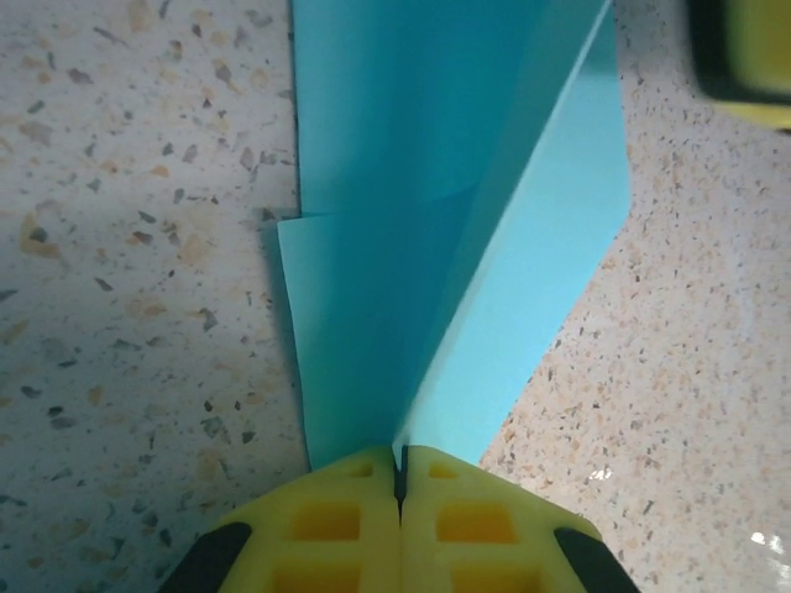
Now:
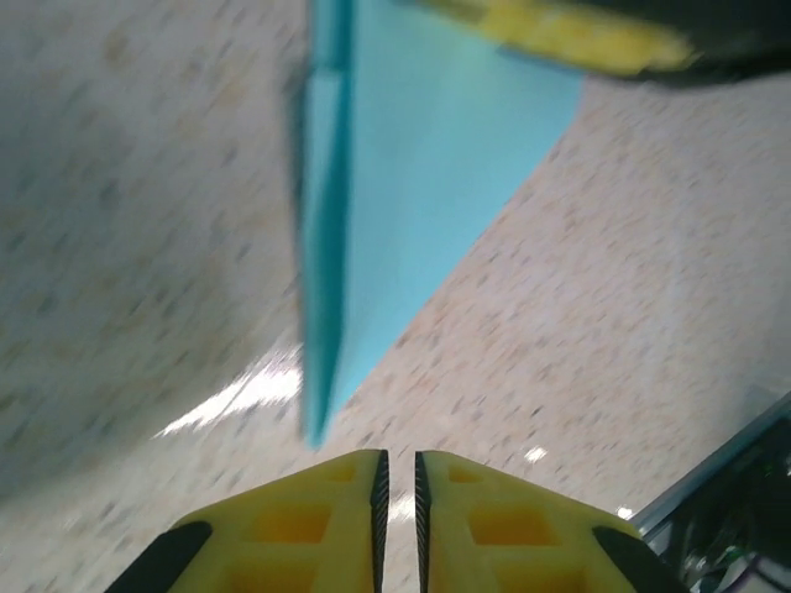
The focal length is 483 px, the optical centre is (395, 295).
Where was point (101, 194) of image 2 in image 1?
[49, 419]
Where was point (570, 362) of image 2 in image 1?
[674, 436]
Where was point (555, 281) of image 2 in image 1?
[634, 347]
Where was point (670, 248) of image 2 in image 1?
[754, 269]
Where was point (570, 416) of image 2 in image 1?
[689, 499]
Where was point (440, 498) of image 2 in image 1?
on the gripper
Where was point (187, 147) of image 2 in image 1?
[152, 328]
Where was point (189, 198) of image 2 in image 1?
[166, 389]
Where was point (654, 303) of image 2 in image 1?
[752, 336]
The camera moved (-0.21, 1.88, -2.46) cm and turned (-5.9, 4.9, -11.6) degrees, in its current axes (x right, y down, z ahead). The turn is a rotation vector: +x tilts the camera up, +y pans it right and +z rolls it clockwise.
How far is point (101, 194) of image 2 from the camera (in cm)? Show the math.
Match in image 1: (49, 419)
Lens distortion: small
Without the rotation = (49, 419) rotated by (5.9, -4.9, 11.6) degrees = (-26, 295)
Parallax in x = -26 − 101 = -127 px
Pixels from centre = -26 − 395 = -421 px
Depth = (focal length × move right − pixels from centre × move ahead) / parallax = (483 × (-0.21) − (-421) × (-2.46)) / (-127) = (-101.43 − 1035.66) / (-127) = -1137.09 / (-127) = 9.0 cm
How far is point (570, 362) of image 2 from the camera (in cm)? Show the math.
Match in image 1: (674, 436)
Lens distortion: small
Without the rotation = (674, 436) rotated by (5.9, -4.9, 11.6) degrees = (588, 424)
Parallax in y = 424 − 362 = 62 px
Pixels from centre = 424 − 295 = 129 px
Depth = (focal length × move down − pixels from centre × move ahead) / parallax = (483 × 1.88 − 129 × (-2.46)) / 62 = (908.04 − (-317.34)) / 62 = 1225.38 / 62 = 19.8 cm
